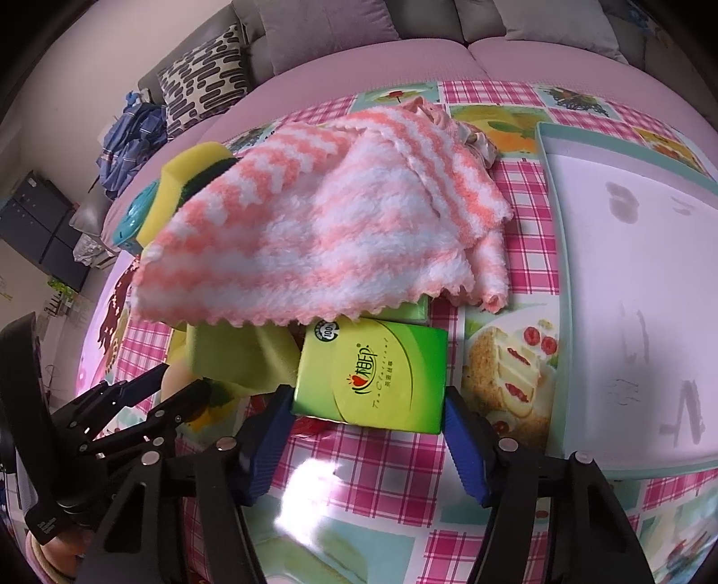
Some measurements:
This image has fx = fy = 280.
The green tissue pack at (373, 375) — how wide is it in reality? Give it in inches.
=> The breadth of the green tissue pack at (373, 375) is about 2.4 inches.
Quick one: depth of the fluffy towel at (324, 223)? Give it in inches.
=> The fluffy towel at (324, 223) sits 4.6 inches from the camera.
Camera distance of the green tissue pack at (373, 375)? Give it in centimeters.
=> Looking through the camera, the green tissue pack at (373, 375) is about 11.1 centimeters away.
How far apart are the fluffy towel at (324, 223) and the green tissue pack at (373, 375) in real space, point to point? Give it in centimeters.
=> The real-world distance between the fluffy towel at (324, 223) and the green tissue pack at (373, 375) is approximately 6.9 centimeters.
